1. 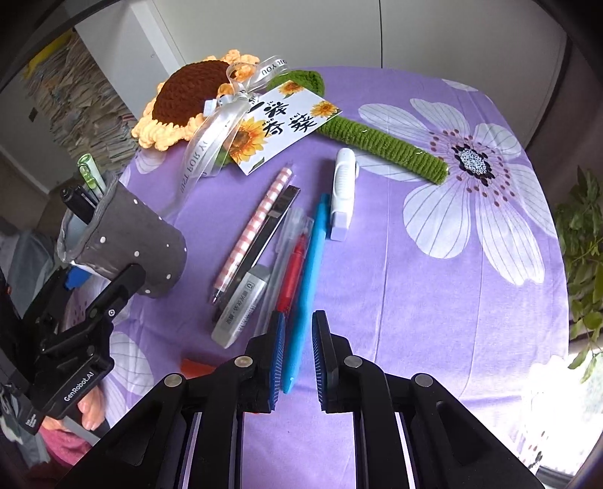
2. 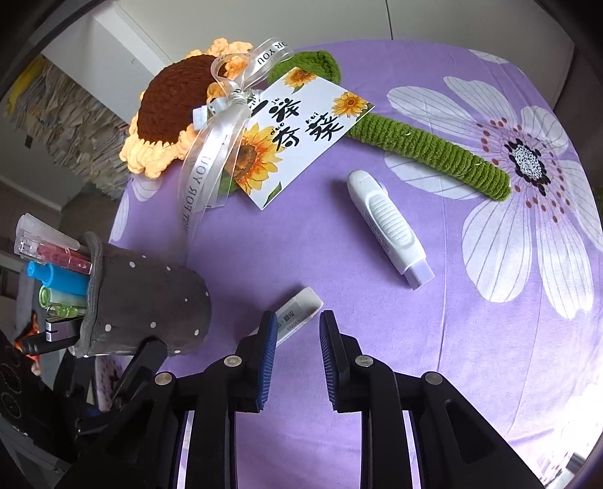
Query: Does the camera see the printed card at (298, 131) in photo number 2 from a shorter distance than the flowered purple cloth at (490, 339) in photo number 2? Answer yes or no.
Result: No
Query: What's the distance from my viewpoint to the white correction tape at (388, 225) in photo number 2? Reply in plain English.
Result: It's about 11.5 cm away.
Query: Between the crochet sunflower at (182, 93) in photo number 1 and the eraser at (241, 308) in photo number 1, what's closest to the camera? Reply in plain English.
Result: That's the eraser.
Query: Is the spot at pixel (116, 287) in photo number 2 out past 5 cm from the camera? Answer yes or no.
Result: Yes
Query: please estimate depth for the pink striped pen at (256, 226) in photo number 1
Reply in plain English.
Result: 17.7 cm or so.
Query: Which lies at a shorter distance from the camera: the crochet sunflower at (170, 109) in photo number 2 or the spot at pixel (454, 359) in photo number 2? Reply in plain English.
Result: The nearer one is the spot at pixel (454, 359) in photo number 2.
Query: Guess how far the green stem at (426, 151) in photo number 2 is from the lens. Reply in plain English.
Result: I'd estimate 12.2 cm.
